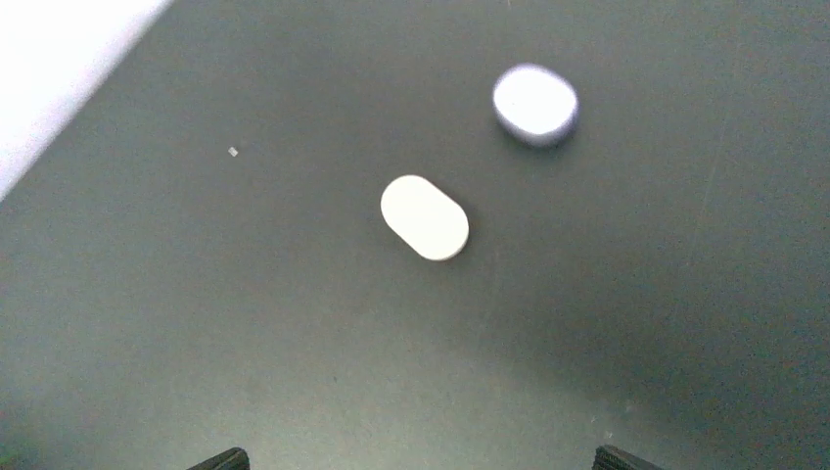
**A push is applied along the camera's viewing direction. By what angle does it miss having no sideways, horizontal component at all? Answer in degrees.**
30

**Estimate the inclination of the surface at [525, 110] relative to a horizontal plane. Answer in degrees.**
10

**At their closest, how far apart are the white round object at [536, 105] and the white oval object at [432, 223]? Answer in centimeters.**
6.2

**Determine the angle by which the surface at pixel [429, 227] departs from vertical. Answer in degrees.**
87

